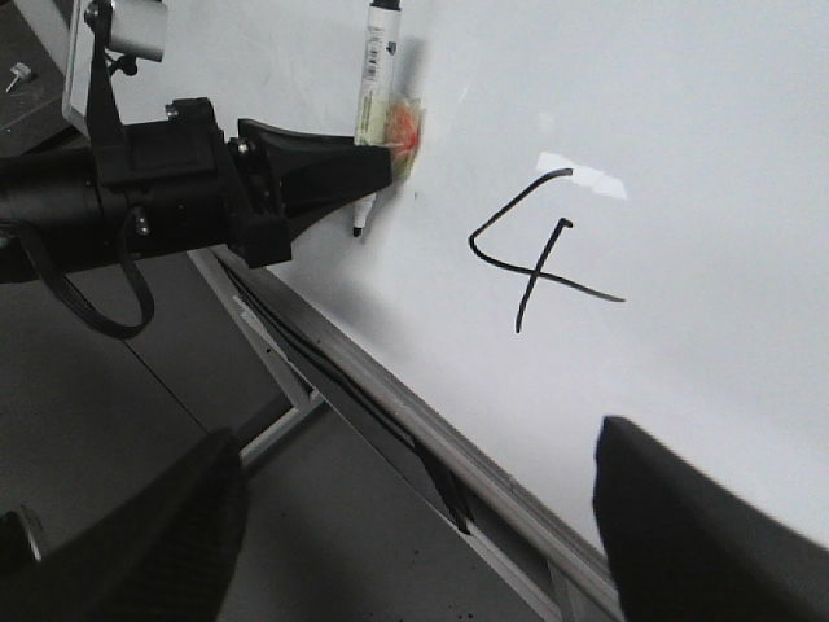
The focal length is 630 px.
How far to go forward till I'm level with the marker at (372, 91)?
25.0 cm

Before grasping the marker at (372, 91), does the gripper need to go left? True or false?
true

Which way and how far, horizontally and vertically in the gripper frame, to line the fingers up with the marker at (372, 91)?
2.2 cm to the left; 5.5 cm up

